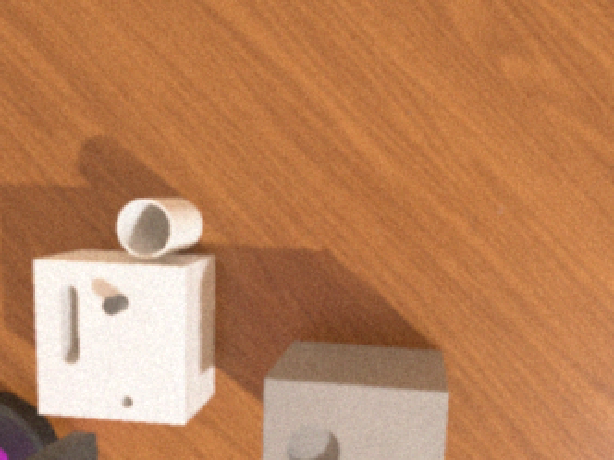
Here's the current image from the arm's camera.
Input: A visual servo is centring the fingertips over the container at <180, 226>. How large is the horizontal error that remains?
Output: 13 centimeters
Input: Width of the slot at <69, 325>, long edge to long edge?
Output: 1 centimeter
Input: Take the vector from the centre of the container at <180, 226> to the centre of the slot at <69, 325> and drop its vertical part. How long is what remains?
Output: 6 centimeters
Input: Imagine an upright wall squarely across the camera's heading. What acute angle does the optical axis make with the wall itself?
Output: 10 degrees
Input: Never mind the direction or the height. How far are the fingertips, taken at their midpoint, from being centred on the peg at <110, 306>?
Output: 14 centimeters
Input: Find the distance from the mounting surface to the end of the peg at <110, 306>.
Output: 1 centimeter
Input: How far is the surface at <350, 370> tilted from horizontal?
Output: 90 degrees
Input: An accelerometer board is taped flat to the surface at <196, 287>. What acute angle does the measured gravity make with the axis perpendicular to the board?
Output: 90 degrees
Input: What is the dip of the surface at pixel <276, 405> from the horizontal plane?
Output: 0 degrees
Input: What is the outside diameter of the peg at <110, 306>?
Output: 1 centimeter
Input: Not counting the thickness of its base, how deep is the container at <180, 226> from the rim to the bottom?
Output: 4 centimeters
